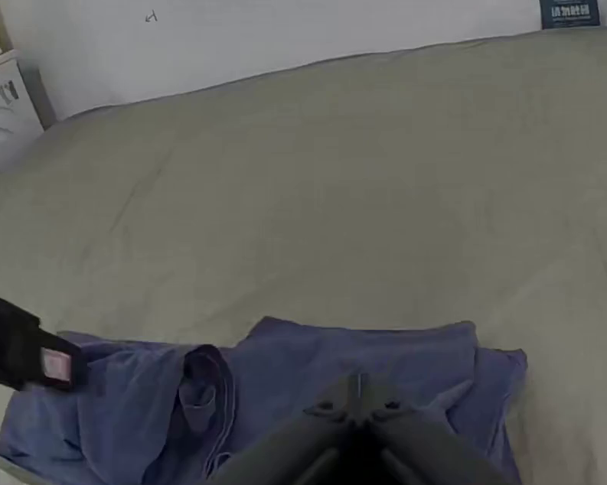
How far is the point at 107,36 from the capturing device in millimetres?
1332

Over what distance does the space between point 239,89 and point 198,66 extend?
1.016ft

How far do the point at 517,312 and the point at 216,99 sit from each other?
95.1 cm

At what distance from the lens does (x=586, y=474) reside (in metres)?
0.199

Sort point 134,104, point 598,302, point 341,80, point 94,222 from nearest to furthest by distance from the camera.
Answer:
point 598,302 → point 94,222 → point 341,80 → point 134,104

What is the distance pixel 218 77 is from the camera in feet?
4.355

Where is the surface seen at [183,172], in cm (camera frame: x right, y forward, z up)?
(-20.0, 69.7, 11.1)

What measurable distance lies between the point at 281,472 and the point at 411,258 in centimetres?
33.7

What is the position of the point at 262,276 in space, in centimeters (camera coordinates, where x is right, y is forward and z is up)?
(-4.0, 42.7, -3.4)

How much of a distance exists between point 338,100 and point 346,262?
0.492 metres

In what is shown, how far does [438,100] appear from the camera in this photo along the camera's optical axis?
26.70 inches

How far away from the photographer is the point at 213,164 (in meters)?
0.690

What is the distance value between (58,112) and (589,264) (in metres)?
1.869

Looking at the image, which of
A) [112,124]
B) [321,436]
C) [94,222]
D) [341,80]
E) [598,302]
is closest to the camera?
[321,436]

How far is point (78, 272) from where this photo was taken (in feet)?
1.721

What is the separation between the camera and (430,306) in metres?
0.342

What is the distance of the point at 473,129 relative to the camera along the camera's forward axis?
1.831ft

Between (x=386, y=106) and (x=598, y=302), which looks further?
(x=386, y=106)

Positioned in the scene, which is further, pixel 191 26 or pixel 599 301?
pixel 191 26

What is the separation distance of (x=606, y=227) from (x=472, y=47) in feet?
2.497

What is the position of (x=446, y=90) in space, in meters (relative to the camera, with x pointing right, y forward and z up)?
(0.252, 0.711, 0.269)

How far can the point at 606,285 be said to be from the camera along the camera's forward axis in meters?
0.293

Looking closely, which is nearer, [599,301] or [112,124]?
[599,301]
